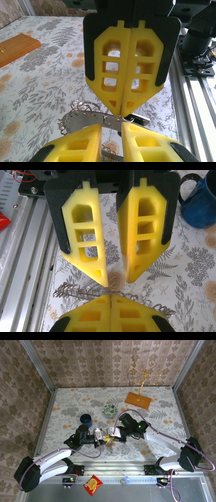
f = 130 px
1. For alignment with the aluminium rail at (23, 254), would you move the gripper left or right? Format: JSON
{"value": "left"}
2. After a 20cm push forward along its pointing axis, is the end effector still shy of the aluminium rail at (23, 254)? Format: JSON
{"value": false}
